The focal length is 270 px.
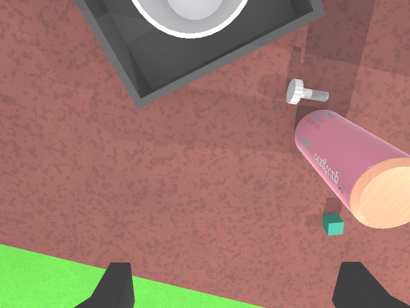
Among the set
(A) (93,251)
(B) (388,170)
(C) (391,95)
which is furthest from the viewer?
(A) (93,251)

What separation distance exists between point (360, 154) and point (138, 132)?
0.702 ft

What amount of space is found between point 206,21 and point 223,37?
0.037 m

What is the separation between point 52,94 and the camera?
0.937 ft

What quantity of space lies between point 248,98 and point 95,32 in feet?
0.501

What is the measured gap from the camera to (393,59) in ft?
0.880

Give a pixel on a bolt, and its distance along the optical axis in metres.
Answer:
(300, 92), 0.258 metres

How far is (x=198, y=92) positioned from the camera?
0.927 feet

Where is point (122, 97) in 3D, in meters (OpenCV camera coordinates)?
(-0.087, -0.059, 0.286)

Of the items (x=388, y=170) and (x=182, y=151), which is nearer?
(x=388, y=170)

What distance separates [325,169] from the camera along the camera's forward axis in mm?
217

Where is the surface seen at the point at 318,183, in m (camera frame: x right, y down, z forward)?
(0.134, 0.035, 0.322)

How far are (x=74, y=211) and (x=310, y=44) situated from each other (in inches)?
12.91

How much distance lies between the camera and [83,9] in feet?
0.685

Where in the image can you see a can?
[357, 168]

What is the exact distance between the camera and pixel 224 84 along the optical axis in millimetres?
279

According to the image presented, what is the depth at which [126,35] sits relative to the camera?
260 mm

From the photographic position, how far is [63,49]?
26.9 centimetres

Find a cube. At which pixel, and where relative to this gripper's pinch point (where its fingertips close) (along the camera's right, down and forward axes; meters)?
[332,224], offset (0.138, 0.030, 0.210)

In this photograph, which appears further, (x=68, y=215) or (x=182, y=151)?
(x=68, y=215)
